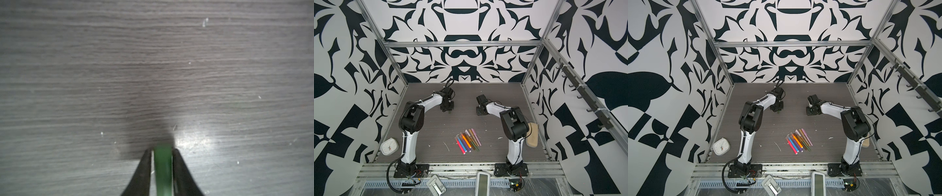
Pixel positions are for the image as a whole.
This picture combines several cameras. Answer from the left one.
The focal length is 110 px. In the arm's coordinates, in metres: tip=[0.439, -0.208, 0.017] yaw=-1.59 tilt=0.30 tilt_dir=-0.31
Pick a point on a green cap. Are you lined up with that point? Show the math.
Green cap: at (163, 169)
Going straight down, the gripper lands at: (160, 156)
Gap right in the picture ≈ 0.001 m
Gap up in the picture ≈ -0.001 m
Picture right, in the arm's axes = (cos(yaw), sin(yaw)) = (cos(-1.59), sin(-1.59)) = (-0.019, -1.000)
Picture up, in the arm's axes = (-sin(yaw), cos(yaw)) = (1.000, -0.019)
Move = gap right × picture right + gap up × picture up = 0.001 × (-0.019, -1.000) + (-0.001) × (1.000, -0.019) = (-0.001, -0.001) m
Target = tip + move = (0.439, -0.208) + (-0.001, -0.001) = (0.438, -0.209) m
Distance to move = √((-0.001)² + (-0.001)²) = 0.001 m
Lined up (within 0.02 m)? 0.001 < 0.02, so yes
